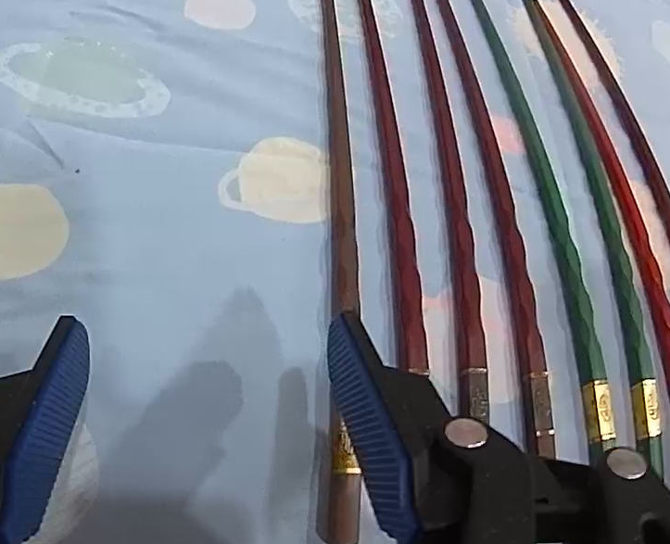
Prompt: What distance separates the spot at (640, 212) from the camera?
Response: Approximately 21.5 centimeters.

Prompt: Is the spot at (18, 507) or is the spot at (216, 85) the farther one from the camera?
Response: The spot at (216, 85).

Prompt: At what distance from the camera does the spot at (495, 82) appear?
Response: Approximately 22.7 centimeters.

Prompt: What depth would a depth sensor at the camera report for the spot at (313, 411)?
Response: Approximately 15.1 centimeters.

Prompt: What's the z-distance of the spot at (467, 250) from the camera?
Response: Approximately 18.3 centimeters.

